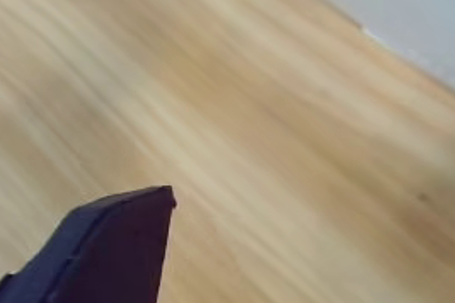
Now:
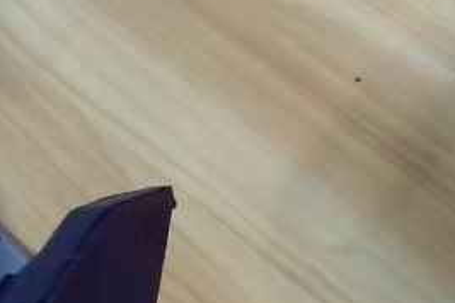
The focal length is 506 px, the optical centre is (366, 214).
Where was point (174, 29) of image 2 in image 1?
[277, 147]
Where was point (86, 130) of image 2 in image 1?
[201, 221]
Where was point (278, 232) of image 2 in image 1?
out of view
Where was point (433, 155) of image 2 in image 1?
out of view
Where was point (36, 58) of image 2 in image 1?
[165, 161]
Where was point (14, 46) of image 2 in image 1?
[147, 151]
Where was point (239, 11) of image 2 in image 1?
[329, 136]
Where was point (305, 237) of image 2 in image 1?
out of view
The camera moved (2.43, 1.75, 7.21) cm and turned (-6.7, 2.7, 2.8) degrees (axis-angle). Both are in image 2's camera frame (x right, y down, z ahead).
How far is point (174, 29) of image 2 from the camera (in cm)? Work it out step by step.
Match in image 1: (277, 147)
Lens distortion: small
Corrected for the turn = (277, 147) rotated by (6.7, -2.7, -2.8) degrees = (245, 90)
Shift in x = 245 - 174 = 71 px
Pixels from centre = 245 - 366 = -121 px
Depth = (focal length · move right - pixels from centre · move ahead) / shift = (506 · 2.43 - (-121) · 7.21) / 71 = (1229.58 - (-872.41)) / 71 = 2101.99 / 71 = 29.6 cm
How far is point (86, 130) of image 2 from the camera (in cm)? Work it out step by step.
Match in image 1: (201, 221)
Lens distortion: small
Corrected for the turn = (201, 221) rotated by (6.7, -2.7, -2.8) degrees = (172, 170)
Shift in x = 172 - 86 = 86 px
Pixels from centre = 172 - 366 = -194 px
Depth = (focal length · move right - pixels from centre · move ahead) / shift = (506 · 2.43 - (-194) · 7.21) / 86 = (1229.58 - (-1398.74)) / 86 = 2628.32 / 86 = 30.6 cm
